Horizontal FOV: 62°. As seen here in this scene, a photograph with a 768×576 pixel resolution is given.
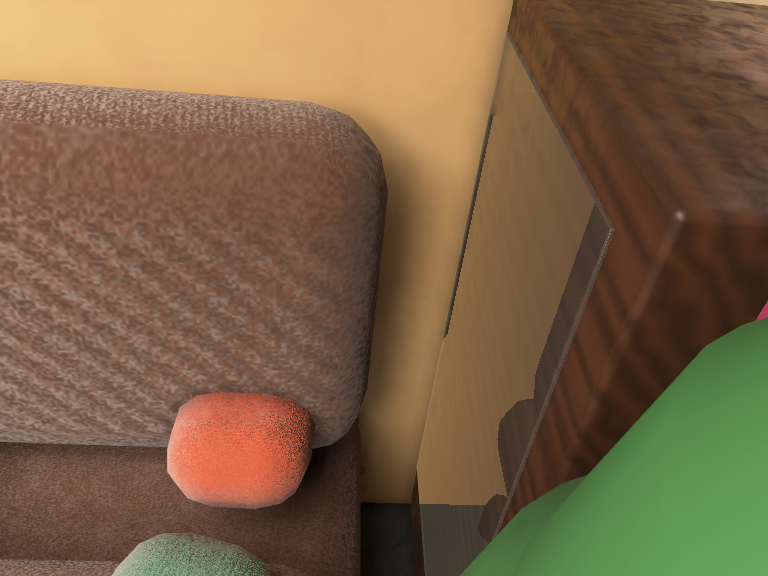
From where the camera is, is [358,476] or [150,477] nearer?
[150,477]

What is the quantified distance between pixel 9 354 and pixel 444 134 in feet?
2.688

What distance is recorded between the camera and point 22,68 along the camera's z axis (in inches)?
41.08

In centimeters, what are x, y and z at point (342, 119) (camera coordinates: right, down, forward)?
(-6.1, -24.7, 92.9)

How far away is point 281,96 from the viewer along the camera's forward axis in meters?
1.085

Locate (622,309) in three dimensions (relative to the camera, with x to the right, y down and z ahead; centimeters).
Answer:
(21.2, 1.9, 56.2)

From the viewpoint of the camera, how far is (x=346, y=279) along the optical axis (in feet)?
3.200

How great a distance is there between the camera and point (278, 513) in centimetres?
124.8

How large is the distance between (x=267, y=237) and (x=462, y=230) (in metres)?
0.497

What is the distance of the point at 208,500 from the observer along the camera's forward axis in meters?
1.052

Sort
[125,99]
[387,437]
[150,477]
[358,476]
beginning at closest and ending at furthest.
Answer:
[125,99]
[150,477]
[358,476]
[387,437]

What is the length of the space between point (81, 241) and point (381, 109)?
0.532 metres

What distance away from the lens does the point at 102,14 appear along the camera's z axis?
993mm

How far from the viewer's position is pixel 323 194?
87.9 cm

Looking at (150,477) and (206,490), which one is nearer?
(206,490)

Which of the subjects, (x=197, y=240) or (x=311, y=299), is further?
(x=311, y=299)

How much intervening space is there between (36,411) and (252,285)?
0.501 meters

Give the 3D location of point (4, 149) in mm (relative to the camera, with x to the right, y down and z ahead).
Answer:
(-502, -183, 838)

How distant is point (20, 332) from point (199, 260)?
33.4cm

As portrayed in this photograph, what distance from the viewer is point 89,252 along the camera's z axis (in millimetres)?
904

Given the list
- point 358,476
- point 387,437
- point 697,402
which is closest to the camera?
point 697,402

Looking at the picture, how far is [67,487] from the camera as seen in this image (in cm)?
125.1

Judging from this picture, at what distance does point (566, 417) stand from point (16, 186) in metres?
0.757
